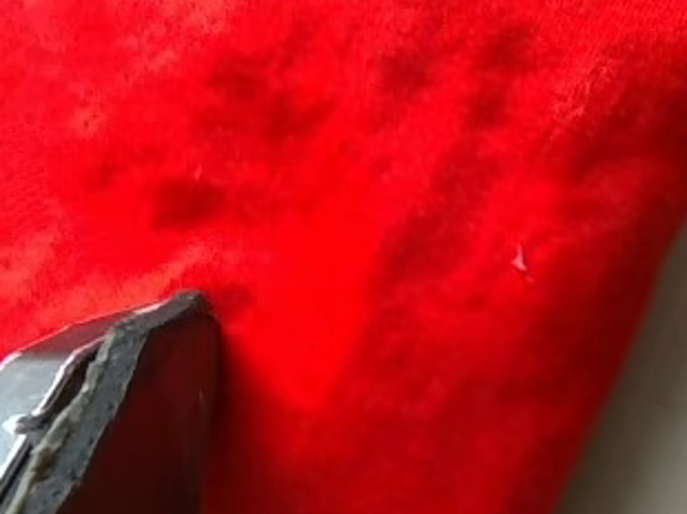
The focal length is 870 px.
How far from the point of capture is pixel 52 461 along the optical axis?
67 mm

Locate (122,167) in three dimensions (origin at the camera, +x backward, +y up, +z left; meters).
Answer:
(-0.119, 0.012, 0.029)

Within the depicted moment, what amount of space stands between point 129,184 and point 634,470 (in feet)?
0.24

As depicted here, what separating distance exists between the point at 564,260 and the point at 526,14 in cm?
3.3

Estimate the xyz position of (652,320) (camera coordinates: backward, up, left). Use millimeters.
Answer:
(-107, -8, -39)

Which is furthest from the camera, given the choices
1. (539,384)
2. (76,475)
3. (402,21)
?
(402,21)

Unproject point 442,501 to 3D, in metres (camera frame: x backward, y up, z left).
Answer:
(-0.086, -0.024, -0.010)

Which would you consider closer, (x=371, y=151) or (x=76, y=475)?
(x=76, y=475)

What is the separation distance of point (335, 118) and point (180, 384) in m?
0.04

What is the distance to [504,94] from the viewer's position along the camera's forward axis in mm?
101

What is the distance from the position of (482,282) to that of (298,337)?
0.87 inches

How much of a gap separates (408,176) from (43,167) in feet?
0.18

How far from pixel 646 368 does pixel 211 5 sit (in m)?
0.08

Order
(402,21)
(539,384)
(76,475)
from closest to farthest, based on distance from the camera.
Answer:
(76,475) → (539,384) → (402,21)

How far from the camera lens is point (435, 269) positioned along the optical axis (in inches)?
3.74

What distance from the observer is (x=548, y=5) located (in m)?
0.10

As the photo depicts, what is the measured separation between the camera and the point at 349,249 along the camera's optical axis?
0.10 metres

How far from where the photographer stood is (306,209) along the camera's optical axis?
10.7 cm

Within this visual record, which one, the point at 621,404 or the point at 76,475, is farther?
the point at 621,404

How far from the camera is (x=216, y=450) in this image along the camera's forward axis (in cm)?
9.9

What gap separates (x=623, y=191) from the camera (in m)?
0.09

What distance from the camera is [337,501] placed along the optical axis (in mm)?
90

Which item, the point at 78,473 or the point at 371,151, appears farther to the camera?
the point at 371,151
